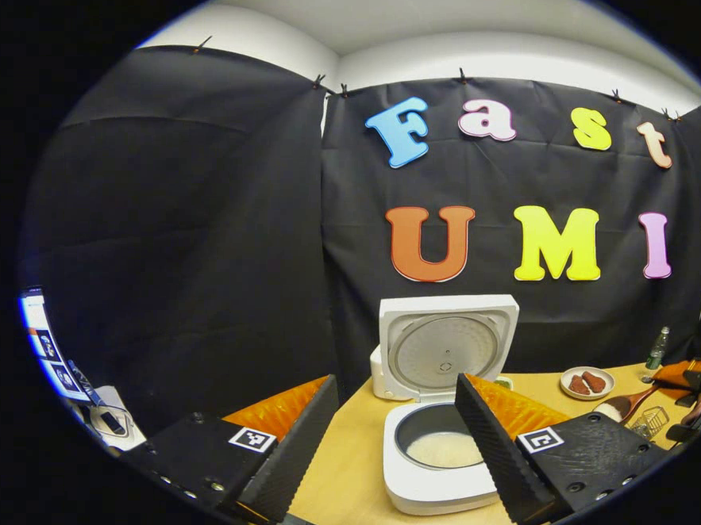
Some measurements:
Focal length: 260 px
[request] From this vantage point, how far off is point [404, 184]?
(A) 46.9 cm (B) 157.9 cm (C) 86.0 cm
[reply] C
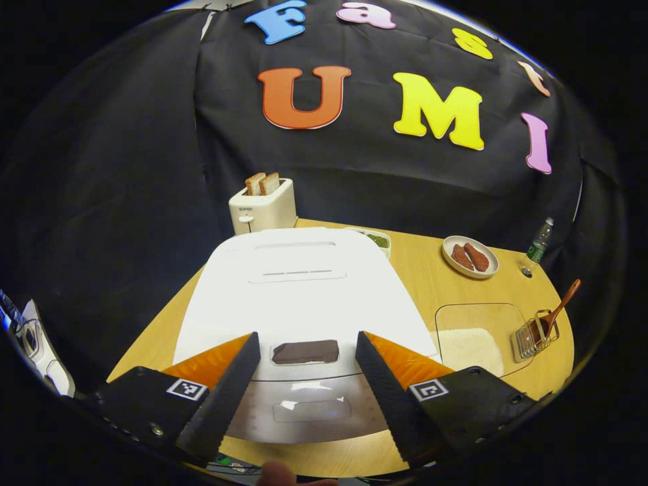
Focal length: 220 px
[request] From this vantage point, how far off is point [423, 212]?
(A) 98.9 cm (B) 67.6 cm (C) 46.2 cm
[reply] B
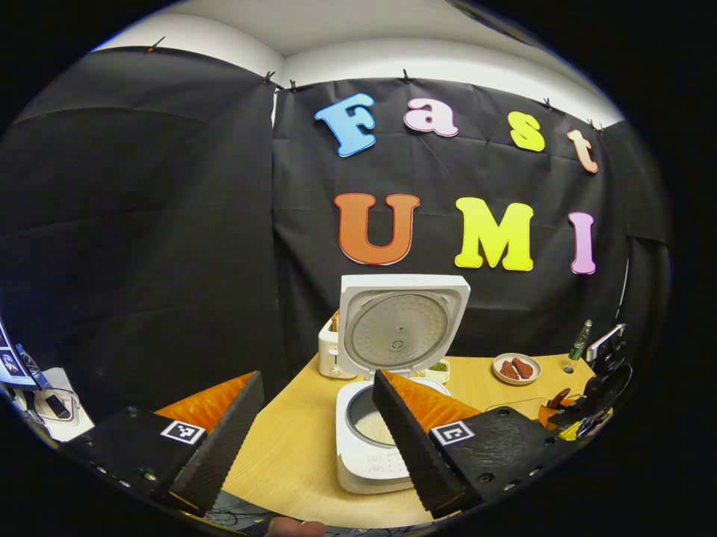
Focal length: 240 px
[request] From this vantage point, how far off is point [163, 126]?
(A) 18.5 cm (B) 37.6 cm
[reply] B
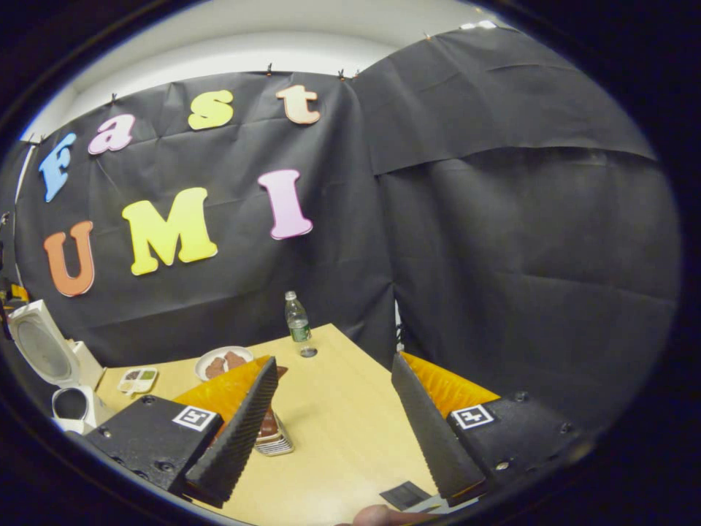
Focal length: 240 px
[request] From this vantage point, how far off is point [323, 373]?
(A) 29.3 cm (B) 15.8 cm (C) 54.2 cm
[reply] C
